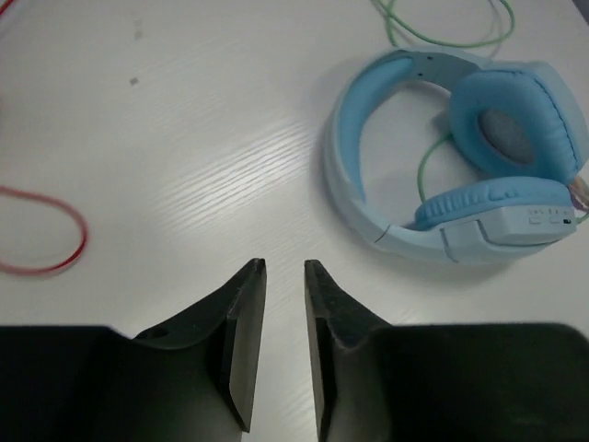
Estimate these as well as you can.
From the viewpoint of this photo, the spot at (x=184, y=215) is 280 mm away.
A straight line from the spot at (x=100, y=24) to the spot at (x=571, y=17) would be 490 mm long.
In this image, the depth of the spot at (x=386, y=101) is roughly 335 mm.
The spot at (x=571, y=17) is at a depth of 405 mm.
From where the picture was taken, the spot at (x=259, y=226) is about 291 mm away.
